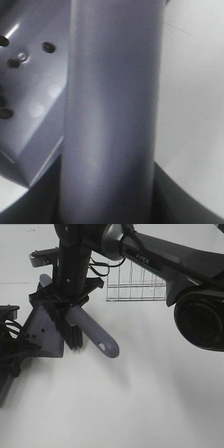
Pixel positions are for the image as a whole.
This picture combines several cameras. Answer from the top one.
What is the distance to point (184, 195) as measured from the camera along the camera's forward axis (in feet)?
0.28

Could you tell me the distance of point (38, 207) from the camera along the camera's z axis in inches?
2.96

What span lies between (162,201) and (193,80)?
0.15 m

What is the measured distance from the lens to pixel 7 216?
0.233 feet

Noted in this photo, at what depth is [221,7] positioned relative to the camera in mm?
214

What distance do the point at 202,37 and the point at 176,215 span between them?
6.94 inches

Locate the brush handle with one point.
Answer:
(113, 118)

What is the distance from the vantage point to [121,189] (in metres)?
0.08

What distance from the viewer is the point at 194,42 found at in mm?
216

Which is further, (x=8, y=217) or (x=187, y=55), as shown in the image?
(x=187, y=55)

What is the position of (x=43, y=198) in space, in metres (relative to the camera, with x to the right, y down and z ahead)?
(-0.021, 0.026, 0.080)

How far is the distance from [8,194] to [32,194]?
0.17 metres

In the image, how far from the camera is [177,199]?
0.267 feet

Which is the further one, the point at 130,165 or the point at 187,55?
the point at 187,55

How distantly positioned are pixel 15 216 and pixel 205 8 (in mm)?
208

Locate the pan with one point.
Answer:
[30, 107]

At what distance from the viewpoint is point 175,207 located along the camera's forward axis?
77mm

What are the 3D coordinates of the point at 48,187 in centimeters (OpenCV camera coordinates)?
(-2.1, 2.5, 8.7)
